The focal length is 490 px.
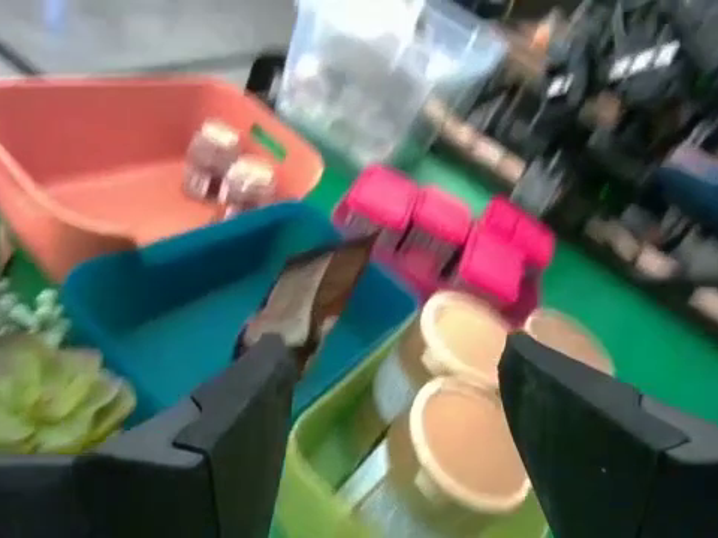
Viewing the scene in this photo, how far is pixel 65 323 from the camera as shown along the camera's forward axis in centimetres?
23.6

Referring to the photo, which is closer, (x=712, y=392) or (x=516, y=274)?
(x=516, y=274)

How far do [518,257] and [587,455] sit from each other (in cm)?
33.0

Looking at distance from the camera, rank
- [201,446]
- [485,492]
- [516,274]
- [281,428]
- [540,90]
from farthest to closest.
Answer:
[540,90] → [516,274] → [485,492] → [281,428] → [201,446]

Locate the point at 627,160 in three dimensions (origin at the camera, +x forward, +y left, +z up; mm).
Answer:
(581, -319, 129)

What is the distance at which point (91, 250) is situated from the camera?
25.9 centimetres

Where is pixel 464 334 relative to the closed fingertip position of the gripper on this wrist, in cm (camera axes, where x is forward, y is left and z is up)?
(16.4, -5.1, -1.6)

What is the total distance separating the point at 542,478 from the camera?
0.085 meters

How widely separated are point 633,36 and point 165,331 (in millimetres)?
502

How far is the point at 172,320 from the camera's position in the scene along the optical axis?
33.6 centimetres

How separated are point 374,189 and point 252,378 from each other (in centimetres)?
31.8

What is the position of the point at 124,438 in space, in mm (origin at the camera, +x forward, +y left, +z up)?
(61, 30, -22)

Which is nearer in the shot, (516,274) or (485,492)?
(485,492)

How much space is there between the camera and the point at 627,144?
0.540 meters

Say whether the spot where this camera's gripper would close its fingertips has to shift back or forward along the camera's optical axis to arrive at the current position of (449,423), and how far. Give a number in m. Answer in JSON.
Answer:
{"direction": "forward", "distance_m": 0.102}

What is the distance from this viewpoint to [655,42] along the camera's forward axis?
1.485 ft

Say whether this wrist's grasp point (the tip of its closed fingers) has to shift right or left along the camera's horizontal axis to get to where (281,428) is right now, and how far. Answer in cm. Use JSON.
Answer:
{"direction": "left", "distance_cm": 2.2}

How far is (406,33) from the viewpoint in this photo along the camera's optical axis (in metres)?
0.446

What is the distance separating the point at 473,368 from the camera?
25.7 centimetres

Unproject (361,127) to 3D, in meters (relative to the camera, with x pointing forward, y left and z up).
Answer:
(0.529, -0.002, 0.154)

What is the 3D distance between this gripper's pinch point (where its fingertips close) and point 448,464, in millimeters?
106

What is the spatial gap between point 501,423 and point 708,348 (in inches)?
22.62

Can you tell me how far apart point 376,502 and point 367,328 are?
0.576 feet

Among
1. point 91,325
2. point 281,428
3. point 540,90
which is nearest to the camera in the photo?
point 281,428

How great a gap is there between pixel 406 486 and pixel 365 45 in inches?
15.87

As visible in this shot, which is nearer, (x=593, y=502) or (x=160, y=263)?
(x=593, y=502)

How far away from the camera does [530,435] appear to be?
0.089m
